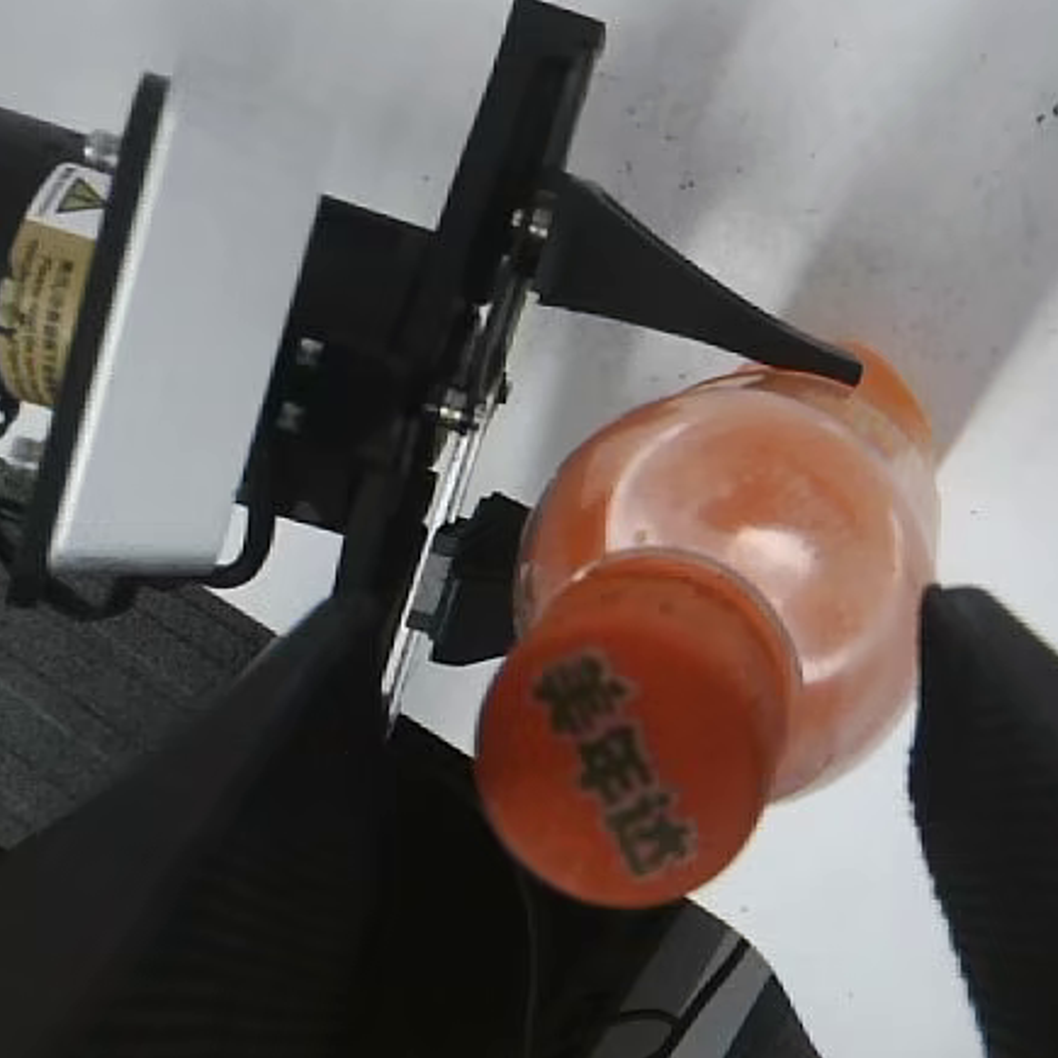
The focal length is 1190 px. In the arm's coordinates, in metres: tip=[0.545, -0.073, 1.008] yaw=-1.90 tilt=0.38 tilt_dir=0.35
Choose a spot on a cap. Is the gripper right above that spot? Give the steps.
Cap: pixel (631, 738)
Going straight down, the gripper lands at: (653, 687)
Offset right in the image ≈ 0.000 m
Offset up in the image ≈ -0.002 m
Image right, in the arm's axes = (cos(yaw), sin(yaw)) = (cos(-1.90), sin(-1.90)) = (-0.323, -0.946)
Image up, in the arm's axes = (-sin(yaw), cos(yaw)) = (0.946, -0.323)
Move = offset right * image right + offset up * image up = 0.000 * (-0.323, -0.946) + (-0.002) * (0.946, -0.323) = (-0.002, 0.001) m
Goal = tip + move = (0.545, -0.073) + (-0.002, 0.001) = (0.543, -0.072) m
Distance to move = sqrt((-0.002)^2 + 0.001^2) = 0.002 m
Lined up (within 0.02 m)? 0.002 < 0.02, so yes
